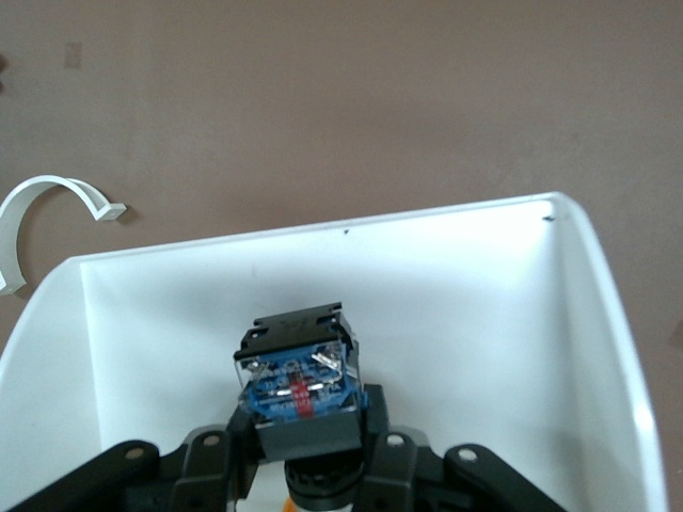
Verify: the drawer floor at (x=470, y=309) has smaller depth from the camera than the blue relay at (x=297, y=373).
no
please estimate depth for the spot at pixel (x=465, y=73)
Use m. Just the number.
0.380
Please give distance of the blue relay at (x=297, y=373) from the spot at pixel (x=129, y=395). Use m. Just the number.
0.145
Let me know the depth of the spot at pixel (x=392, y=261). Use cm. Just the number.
18.9
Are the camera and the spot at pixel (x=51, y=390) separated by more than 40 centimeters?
no
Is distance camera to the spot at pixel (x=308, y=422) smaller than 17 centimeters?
yes
